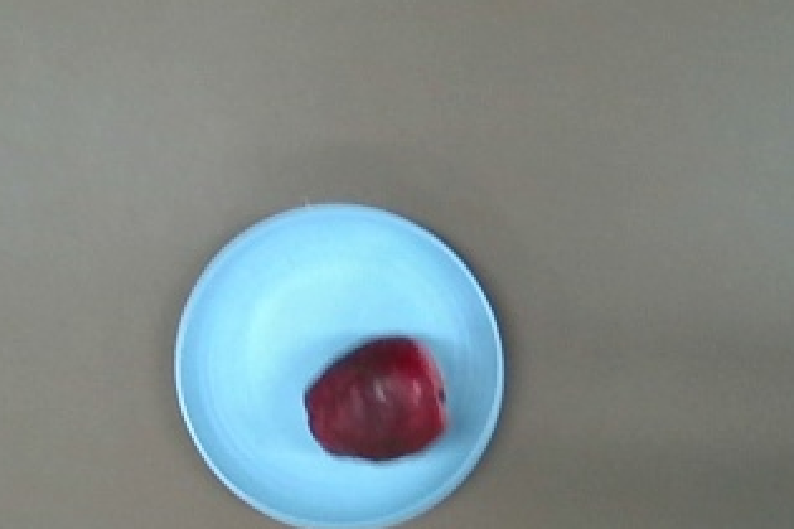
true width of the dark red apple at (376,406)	0.081m
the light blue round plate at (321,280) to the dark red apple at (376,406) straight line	0.095m
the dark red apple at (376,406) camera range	0.559m
